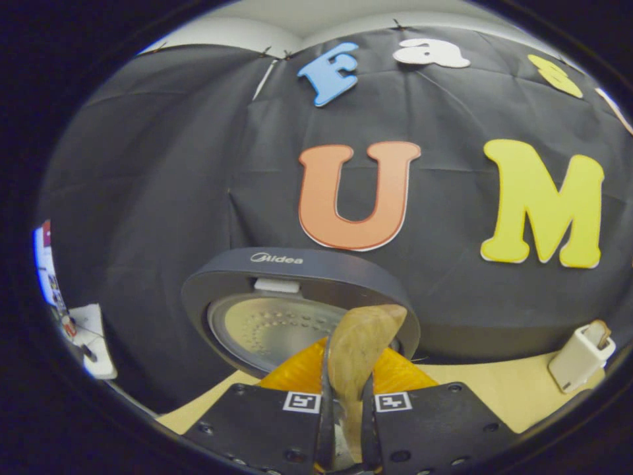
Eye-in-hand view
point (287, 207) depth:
63.2 centimeters.
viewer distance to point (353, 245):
52.3 centimeters.
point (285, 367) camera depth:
8.8 centimeters.
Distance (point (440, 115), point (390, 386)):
61.3 centimeters.
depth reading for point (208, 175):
63.7 centimeters.
